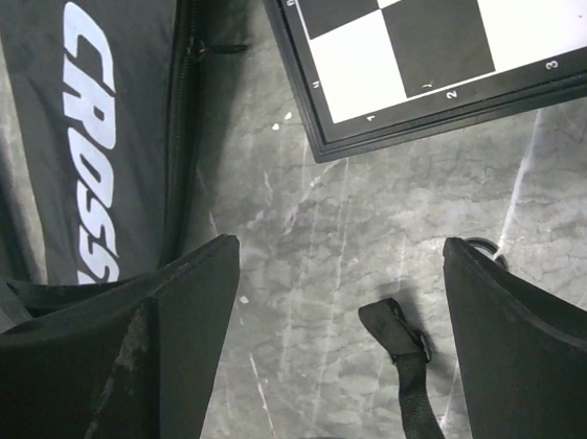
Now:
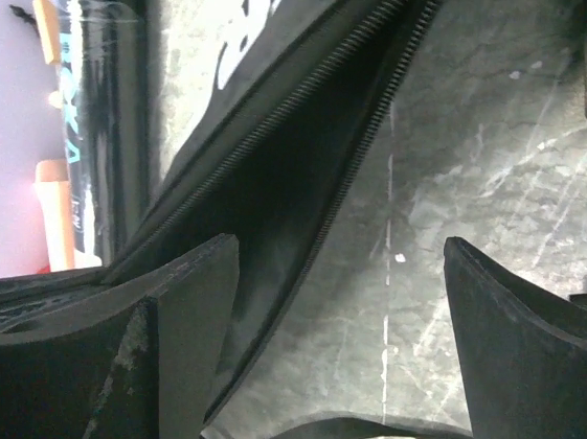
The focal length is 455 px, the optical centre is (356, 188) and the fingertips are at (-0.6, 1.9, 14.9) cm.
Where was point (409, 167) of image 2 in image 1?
[226, 220]
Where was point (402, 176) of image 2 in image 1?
[223, 228]
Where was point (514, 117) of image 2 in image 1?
[286, 162]
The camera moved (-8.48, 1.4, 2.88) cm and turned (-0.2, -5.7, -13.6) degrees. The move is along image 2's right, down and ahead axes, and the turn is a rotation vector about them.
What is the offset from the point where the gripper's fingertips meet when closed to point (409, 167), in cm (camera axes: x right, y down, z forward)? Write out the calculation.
Same point in image 1: (226, 220)
Lens distortion: small
Without the rotation = (226, 220) rotated by (0.2, 5.7, 13.6) degrees = (270, 192)
Shift in x = 270 − 409 = -139 px
Pixels from centre = 270 − 356 = -86 px
Depth = (focal length × move right − pixels from centre × move ahead) ÷ shift = (455 × (-8.48) − (-86) × 2.88) ÷ (-139) = (-3858.4 − (-247.68)) ÷ (-139) = -3610.72 ÷ (-139) = 26.0 cm
Right of the camera = (x − centre x) × depth ÷ focal length = (409 − 356) × 26.0 ÷ 455 = 3.0 cm
Down from the camera = (y − centre y) × depth ÷ focal length = (167 − 188) × 26.0 ÷ 455 = -1.2 cm
From the fingertips = (right, down, depth) − fingertips = (3.0, -1.2, 26.0) − (-0.6, 1.9, 14.9) = (3.6, -3.1, 11.1) cm
Between the fingers? no
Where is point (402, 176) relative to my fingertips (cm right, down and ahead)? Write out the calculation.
Same point in image 1: (223, 228)
Lens distortion: small
Without the rotation = (223, 228) rotated by (0.2, 5.7, 13.6) degrees = (265, 199)
Shift in x = 265 − 402 = -137 px
Pixels from centre = 265 − 356 = -91 px
Depth = (focal length × move right − pixels from centre × move ahead) ÷ shift = (455 × (-8.48) − (-91) × 2.88) ÷ (-137) = (-3858.4 − (-262.08)) ÷ (-137) = -3596.32 ÷ (-137) = 26.3 cm
Right of the camera = (x − centre x) × depth ÷ focal length = (402 − 356) × 26.3 ÷ 455 = 2.7 cm
Down from the camera = (y − centre y) × depth ÷ focal length = (176 − 188) × 26.3 ÷ 455 = -0.7 cm
From the fingertips = (right, down, depth) − fingertips = (2.7, -0.7, 26.3) − (-0.6, 1.9, 14.9) = (3.3, -2.6, 11.4) cm
Between the fingers? no
